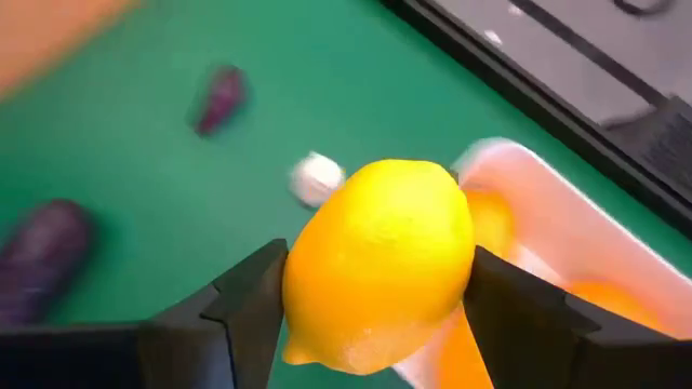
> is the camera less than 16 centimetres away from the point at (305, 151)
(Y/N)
N
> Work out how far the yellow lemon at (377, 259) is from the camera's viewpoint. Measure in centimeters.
8.1 centimetres, roughly.
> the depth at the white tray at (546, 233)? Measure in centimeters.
22.5 centimetres.
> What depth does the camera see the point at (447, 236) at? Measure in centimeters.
Approximately 8.4 centimetres.
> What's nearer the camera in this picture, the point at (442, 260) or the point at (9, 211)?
The point at (442, 260) is nearer the lens.
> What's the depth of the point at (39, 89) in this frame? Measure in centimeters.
Roughly 26.2 centimetres.
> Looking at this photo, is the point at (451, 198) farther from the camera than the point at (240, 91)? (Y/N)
N
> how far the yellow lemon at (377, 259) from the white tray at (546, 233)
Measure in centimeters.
About 18.8 centimetres, straight-line.
